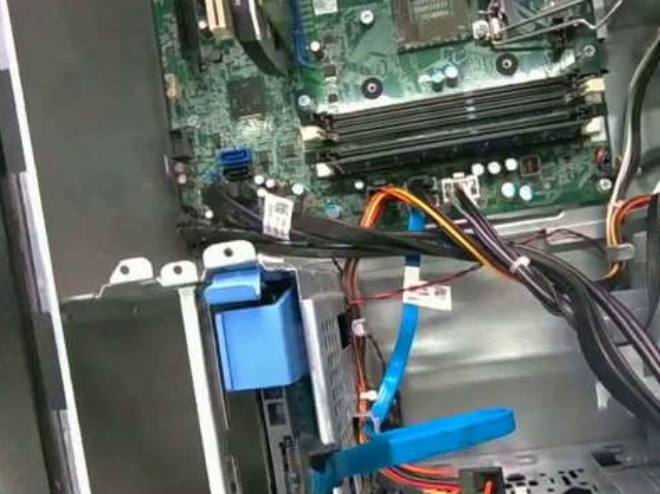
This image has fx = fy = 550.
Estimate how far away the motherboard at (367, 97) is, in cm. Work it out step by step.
Physical size: about 24.2 cm
Edges: (167, 97), (602, 97)
Size in the image = 602 - 167 = 435 px
Distance = focal length * physical size / size in the image = 550 * 24.2 / 435 = 30.6 cm
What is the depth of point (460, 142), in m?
0.283
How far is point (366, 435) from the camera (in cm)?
24.4
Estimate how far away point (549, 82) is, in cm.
29.1
